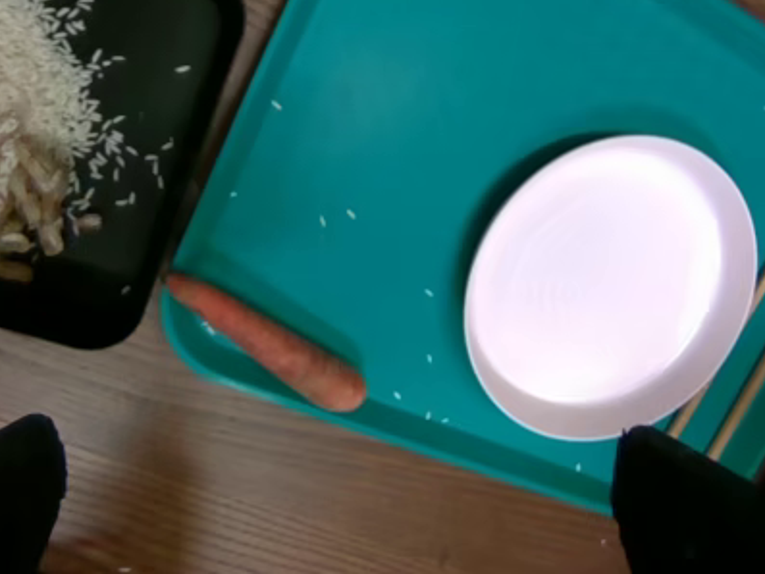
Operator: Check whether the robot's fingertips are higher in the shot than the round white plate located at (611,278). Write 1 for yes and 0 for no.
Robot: 0
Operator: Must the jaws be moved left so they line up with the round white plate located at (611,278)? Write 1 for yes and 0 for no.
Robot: 0
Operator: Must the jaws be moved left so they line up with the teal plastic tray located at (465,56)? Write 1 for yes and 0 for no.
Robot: 0
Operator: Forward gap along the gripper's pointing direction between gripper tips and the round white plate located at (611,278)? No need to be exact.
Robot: 25 centimeters
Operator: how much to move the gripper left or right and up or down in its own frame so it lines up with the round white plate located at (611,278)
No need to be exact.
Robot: right: 16 centimeters, then down: 12 centimeters
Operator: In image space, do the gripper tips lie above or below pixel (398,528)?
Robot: above
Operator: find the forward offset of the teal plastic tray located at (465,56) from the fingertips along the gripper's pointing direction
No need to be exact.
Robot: 26 centimeters
